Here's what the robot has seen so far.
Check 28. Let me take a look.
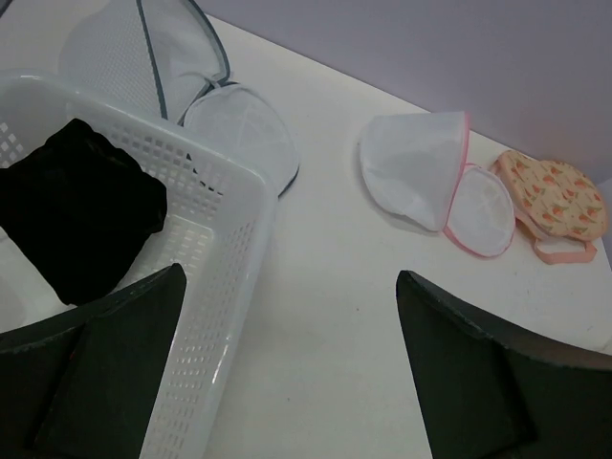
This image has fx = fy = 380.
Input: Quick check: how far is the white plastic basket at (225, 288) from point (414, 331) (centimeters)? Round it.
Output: 25 cm
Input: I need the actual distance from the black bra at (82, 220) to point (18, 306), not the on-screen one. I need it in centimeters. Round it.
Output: 9 cm
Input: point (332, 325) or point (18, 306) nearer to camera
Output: point (18, 306)
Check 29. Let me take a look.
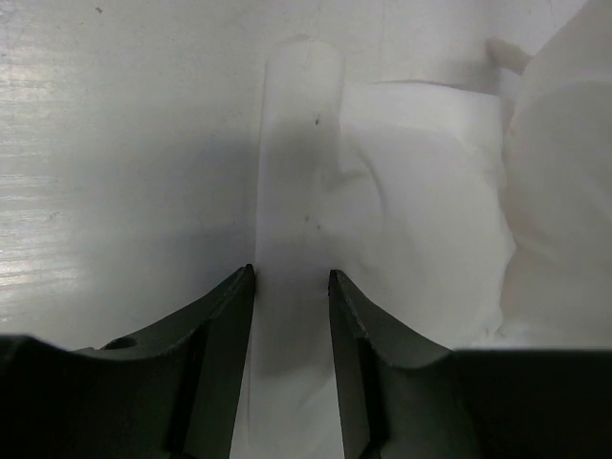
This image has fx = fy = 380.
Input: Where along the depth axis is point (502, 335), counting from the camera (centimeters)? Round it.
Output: 23 cm
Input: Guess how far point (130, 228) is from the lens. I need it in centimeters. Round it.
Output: 13 cm
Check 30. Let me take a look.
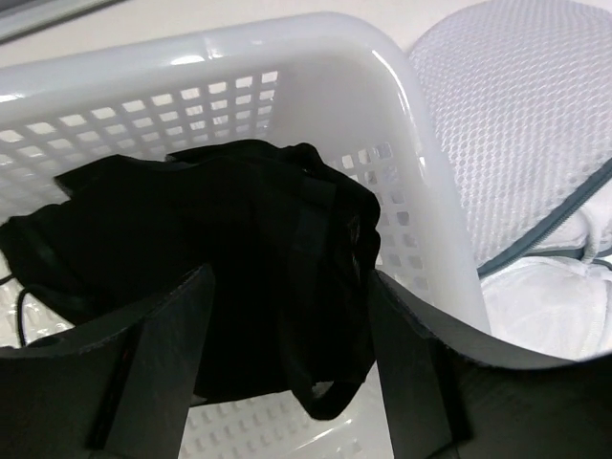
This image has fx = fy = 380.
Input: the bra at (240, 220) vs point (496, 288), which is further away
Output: point (496, 288)
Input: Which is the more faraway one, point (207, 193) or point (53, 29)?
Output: point (53, 29)
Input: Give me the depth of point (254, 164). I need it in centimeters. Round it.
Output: 16 cm
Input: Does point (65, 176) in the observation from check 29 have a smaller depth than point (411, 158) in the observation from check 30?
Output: yes
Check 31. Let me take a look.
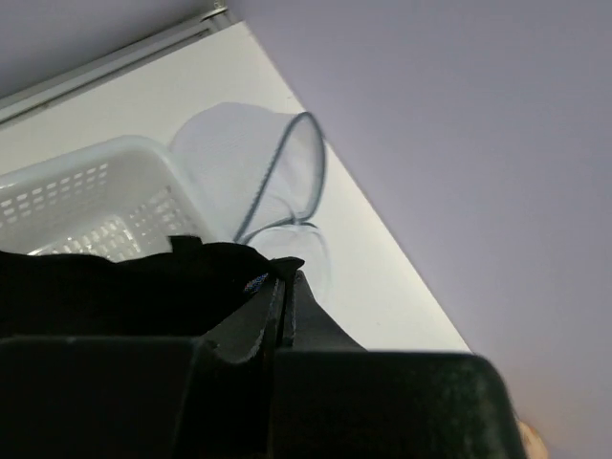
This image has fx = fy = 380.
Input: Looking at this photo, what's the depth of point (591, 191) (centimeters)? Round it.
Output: 44 cm
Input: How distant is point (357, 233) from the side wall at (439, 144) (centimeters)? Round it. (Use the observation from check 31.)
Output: 19 cm
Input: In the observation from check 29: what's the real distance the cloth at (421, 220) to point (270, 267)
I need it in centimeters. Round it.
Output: 8 cm
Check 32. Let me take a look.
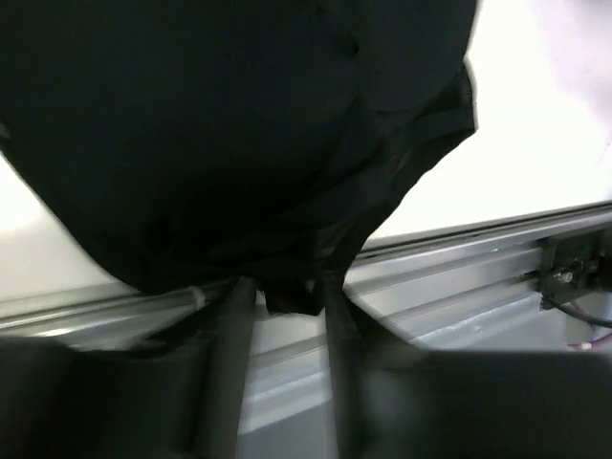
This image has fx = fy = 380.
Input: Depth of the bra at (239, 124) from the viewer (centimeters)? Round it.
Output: 16 cm
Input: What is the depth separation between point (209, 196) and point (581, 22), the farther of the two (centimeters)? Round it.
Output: 13 cm
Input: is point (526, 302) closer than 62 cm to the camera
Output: yes
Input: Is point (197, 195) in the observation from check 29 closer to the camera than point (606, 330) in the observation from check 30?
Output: yes
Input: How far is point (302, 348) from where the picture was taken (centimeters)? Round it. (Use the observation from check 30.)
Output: 17 cm
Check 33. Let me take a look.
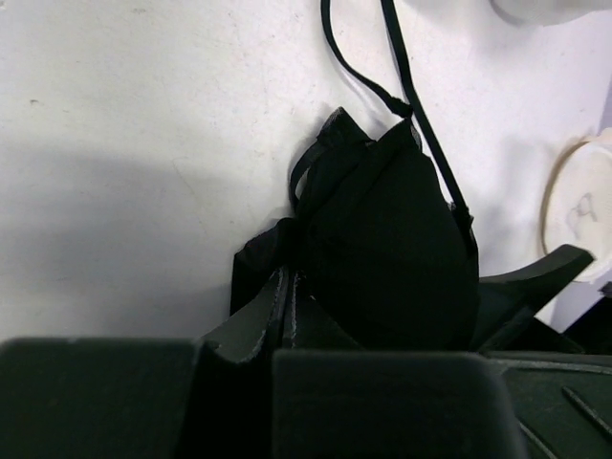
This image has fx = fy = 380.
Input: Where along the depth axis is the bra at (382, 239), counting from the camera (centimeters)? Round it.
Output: 17 cm
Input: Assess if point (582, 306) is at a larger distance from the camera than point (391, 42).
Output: yes
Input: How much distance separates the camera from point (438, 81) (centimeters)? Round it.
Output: 21 cm
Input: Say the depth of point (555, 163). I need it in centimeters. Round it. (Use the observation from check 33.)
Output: 41 cm
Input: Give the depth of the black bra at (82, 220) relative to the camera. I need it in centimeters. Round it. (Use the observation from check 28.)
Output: 32 cm
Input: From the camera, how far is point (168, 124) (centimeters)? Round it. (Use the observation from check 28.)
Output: 36 cm
